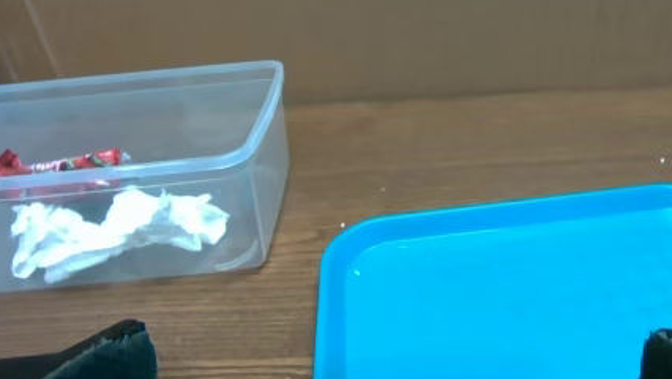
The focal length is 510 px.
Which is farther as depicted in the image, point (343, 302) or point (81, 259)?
point (81, 259)

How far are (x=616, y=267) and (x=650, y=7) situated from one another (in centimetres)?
34.8

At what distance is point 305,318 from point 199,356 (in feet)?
0.217

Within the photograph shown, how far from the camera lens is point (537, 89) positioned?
1.901 feet

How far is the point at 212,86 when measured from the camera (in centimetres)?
47.2

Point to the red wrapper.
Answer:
(51, 165)

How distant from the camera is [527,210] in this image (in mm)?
377

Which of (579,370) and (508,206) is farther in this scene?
(508,206)

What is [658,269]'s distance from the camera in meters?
0.318

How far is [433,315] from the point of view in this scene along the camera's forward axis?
0.319 metres

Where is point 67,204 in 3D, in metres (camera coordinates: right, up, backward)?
(-0.171, -0.009, -0.351)

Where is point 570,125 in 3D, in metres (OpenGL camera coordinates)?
(0.242, 0.066, -0.502)

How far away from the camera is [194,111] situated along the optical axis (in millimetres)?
491

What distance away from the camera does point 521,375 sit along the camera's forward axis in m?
0.273

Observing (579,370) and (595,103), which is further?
(595,103)

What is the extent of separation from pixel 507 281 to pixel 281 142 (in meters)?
0.214

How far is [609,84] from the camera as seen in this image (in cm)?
56.4

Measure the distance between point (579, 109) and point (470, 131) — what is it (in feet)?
0.424
